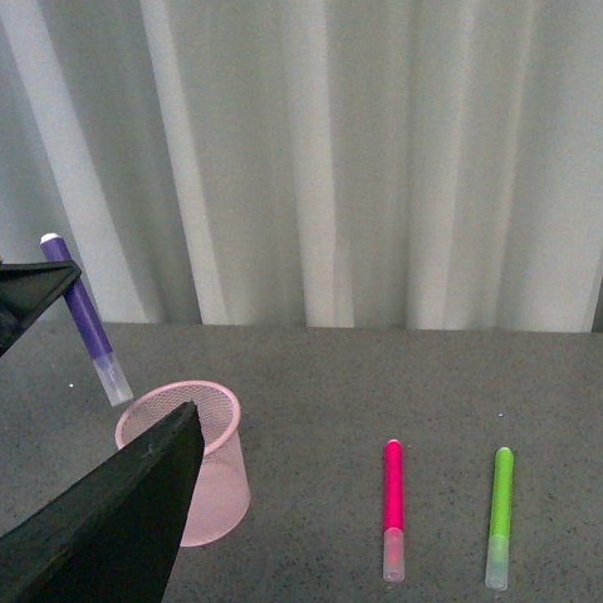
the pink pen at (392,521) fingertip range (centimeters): 33
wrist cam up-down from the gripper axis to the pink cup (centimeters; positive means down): 25
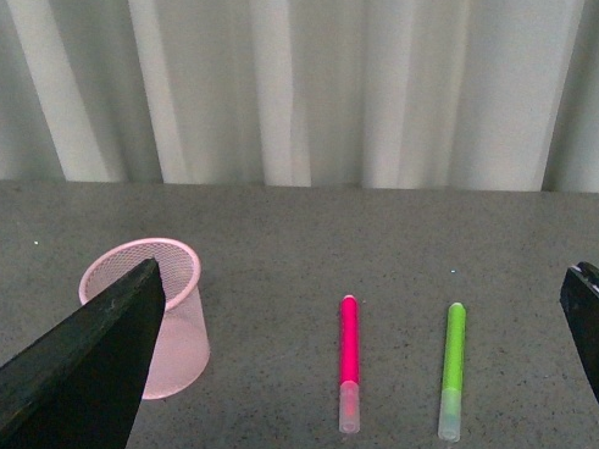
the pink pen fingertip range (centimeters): 33
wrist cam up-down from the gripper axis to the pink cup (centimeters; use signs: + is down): 24
